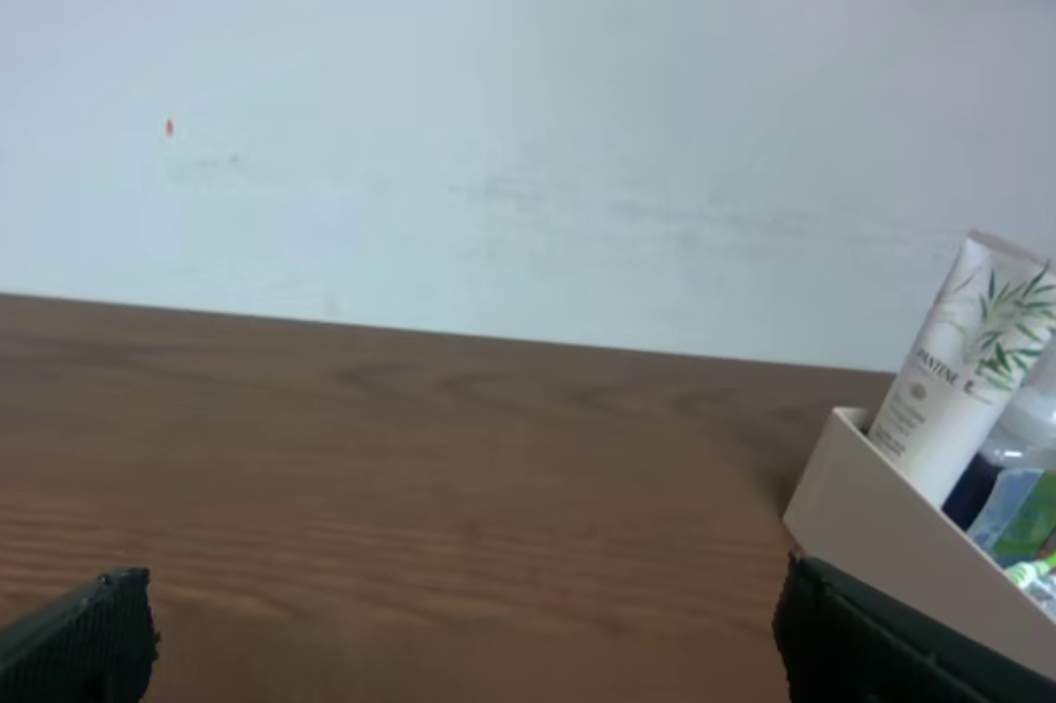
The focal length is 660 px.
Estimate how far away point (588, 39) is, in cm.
53.0
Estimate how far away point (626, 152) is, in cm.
57.5
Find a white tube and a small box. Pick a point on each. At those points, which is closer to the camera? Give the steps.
White tube: pixel (1002, 304), depth: about 32.0 cm
Small box: pixel (867, 526), depth: about 36.6 cm
Compare the depths: 32.0 < 36.6
Closer to the camera: white tube
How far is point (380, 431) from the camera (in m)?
0.490
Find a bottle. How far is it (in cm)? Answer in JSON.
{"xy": [1024, 481], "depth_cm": 36.5}
